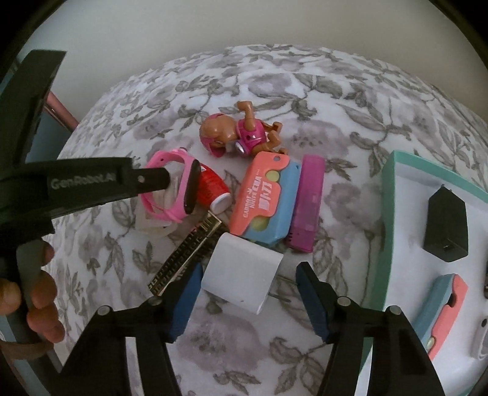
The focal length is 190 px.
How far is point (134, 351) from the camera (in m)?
0.124
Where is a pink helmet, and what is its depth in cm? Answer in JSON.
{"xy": [217, 150], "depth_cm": 16.9}
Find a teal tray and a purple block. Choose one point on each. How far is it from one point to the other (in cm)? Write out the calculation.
Teal tray: pixel (387, 213), depth ≈ 10.9 cm
Purple block: pixel (308, 207), depth ≈ 13.1 cm
Difference in the image plane ≈ 5.8 cm
Depth difference = 13.1 - 10.9 = 2.2 cm
Distance = √(difference in the image plane² + depth difference²) = √(5.8² + 2.2²) = 6.2 cm
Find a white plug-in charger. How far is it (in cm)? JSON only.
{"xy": [240, 274], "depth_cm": 10.7}
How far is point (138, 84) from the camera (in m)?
0.345
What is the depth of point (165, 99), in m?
0.258
